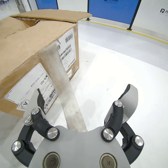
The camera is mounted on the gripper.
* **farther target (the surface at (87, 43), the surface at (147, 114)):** The surface at (87, 43).
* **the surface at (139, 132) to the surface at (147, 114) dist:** 61 mm.
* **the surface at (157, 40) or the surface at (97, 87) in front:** The surface at (97, 87).
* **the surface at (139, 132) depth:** 195 mm.
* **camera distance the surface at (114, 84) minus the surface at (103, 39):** -1507 mm.
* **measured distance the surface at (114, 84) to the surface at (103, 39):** 1866 mm.
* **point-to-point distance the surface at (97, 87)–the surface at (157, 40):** 2638 mm.
